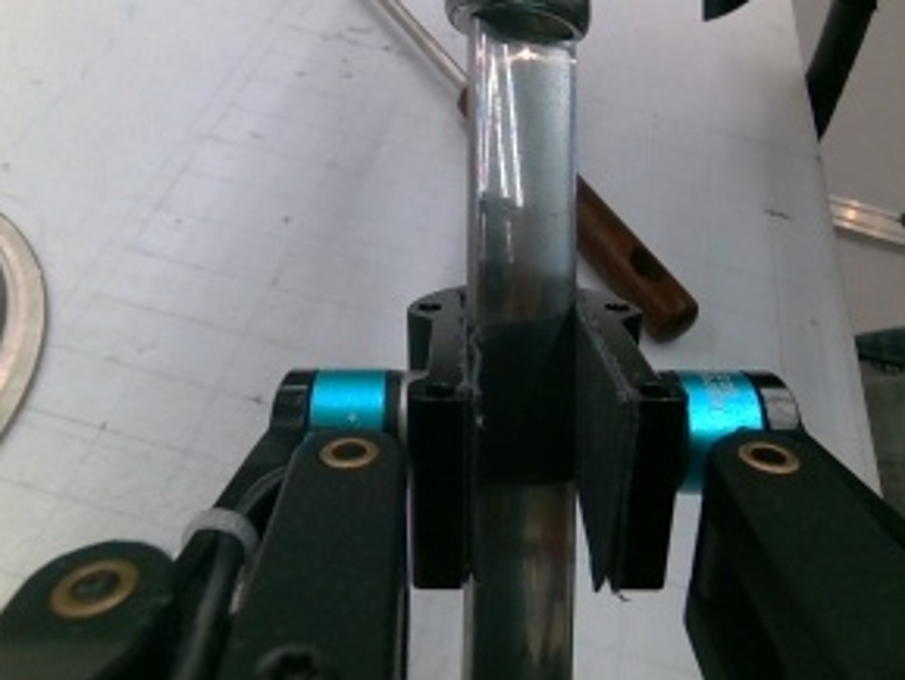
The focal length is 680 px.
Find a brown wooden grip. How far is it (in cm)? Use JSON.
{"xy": [637, 277], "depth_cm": 21.7}
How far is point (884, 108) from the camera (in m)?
1.408
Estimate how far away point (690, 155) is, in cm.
28.2
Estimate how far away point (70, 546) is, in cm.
16.3
